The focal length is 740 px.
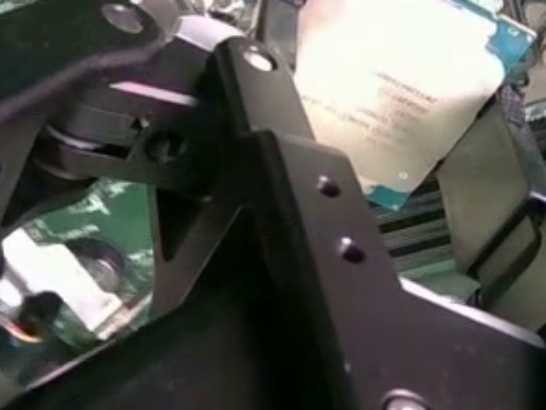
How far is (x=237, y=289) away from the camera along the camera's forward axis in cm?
7.9

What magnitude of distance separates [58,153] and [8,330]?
0.144 m

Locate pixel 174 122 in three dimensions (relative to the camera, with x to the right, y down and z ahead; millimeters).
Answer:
(-14, -12, 107)

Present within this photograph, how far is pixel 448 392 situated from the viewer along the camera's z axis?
0.069 m

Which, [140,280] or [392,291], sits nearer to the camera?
[392,291]

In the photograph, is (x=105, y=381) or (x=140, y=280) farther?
(x=140, y=280)

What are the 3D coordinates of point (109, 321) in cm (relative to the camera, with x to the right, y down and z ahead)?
(-3.7, 2.6, 17.5)

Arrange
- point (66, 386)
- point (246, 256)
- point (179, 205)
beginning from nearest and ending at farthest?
1. point (66, 386)
2. point (246, 256)
3. point (179, 205)

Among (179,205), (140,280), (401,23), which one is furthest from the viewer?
(140,280)

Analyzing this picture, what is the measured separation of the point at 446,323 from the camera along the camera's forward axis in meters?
0.087

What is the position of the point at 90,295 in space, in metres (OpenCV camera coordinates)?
(-0.040, 0.020, 0.171)

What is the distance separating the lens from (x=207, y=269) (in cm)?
9.4

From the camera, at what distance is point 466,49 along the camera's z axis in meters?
0.140

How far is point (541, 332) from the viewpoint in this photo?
100 millimetres

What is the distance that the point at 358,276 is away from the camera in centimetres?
7.7

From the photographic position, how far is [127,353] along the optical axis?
0.227ft

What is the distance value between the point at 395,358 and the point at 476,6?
0.090 m

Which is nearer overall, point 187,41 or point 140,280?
point 187,41

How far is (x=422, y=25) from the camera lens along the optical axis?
0.137 metres

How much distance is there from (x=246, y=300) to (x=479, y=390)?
27 mm

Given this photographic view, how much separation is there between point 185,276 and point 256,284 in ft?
0.073

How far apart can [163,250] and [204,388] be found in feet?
0.144
